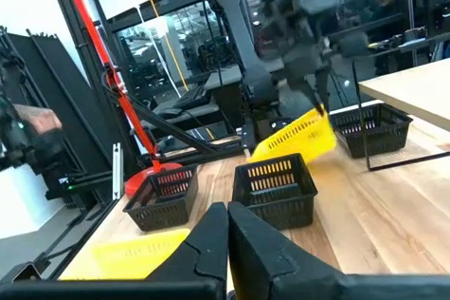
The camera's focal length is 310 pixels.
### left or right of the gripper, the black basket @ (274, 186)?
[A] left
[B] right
B

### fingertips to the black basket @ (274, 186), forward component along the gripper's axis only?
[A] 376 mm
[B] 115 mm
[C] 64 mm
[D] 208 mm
A

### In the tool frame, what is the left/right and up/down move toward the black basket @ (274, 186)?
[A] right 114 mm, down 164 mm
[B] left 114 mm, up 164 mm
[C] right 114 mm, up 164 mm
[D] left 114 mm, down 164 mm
A

